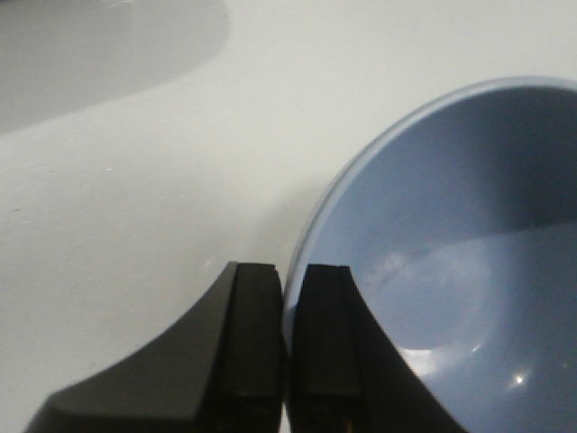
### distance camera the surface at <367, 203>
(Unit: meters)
0.135 meters

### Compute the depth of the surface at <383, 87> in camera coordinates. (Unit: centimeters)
37.5 centimeters

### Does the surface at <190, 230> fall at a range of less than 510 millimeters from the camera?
yes

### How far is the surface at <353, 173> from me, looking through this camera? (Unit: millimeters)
123 millimeters

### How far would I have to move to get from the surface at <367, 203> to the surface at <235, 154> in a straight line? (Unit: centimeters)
20.7 centimeters

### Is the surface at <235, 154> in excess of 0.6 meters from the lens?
no

